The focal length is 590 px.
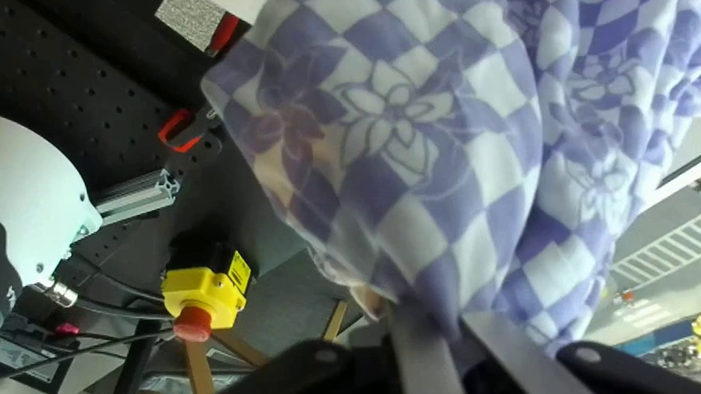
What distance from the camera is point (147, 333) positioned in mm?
748

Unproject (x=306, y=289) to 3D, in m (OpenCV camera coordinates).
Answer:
(-0.152, 0.318, 1.994)

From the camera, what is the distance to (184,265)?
0.61 metres

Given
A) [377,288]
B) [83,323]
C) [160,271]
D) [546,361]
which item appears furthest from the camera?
[83,323]

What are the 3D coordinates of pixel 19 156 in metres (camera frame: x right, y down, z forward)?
(-0.275, -0.034, 0.474)

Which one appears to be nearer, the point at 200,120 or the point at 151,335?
the point at 200,120

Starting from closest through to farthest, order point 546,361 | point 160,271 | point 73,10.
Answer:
1. point 546,361
2. point 73,10
3. point 160,271

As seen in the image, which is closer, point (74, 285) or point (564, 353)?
point (564, 353)

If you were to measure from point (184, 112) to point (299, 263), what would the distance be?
1.44 m

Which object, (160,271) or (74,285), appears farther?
(160,271)

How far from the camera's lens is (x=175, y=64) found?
0.47 meters

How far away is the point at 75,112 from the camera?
0.50 meters

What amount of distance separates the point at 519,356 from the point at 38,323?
84.1cm

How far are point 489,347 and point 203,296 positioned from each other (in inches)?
20.01

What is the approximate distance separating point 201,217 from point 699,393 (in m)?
0.54

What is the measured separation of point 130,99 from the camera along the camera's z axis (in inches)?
18.97

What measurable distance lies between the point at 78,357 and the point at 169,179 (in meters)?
0.54

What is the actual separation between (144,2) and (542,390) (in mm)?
431

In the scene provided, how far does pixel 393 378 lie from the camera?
10.7 cm

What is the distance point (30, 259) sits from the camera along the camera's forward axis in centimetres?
47.1

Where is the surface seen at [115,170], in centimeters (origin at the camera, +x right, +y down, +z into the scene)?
(-22.4, -2.5, 54.8)

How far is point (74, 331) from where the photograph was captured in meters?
0.80

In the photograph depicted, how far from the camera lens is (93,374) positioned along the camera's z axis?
967mm
